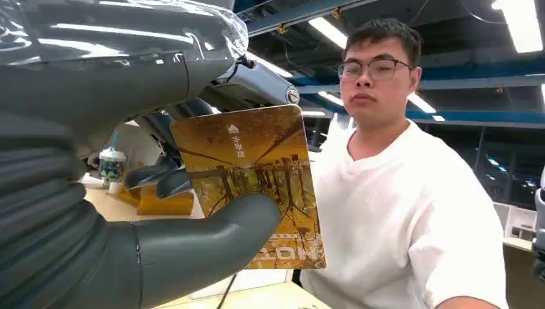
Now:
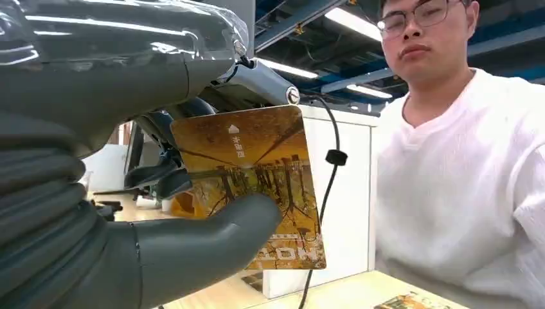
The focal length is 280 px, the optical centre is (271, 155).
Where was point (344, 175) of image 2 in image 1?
hidden
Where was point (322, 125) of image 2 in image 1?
hidden
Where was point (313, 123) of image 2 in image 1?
hidden
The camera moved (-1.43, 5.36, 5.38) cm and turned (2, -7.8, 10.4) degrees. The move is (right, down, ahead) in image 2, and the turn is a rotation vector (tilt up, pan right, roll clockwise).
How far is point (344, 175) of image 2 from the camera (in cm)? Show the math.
Same point in image 1: hidden, so can't triangulate
Estimated depth: about 44.0 cm
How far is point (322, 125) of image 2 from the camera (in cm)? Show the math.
Same point in image 1: hidden, so can't triangulate
Estimated depth: about 41.2 cm
